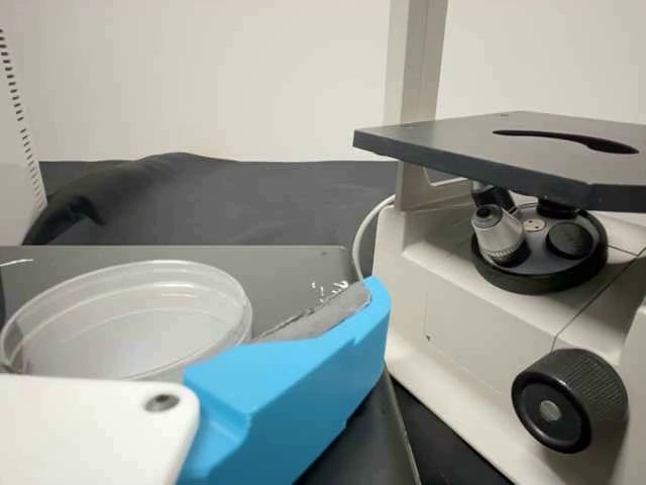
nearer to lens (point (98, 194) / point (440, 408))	point (440, 408)
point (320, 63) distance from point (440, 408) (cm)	105
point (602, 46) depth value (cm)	91
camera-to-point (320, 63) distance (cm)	118
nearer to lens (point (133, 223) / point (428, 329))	point (428, 329)
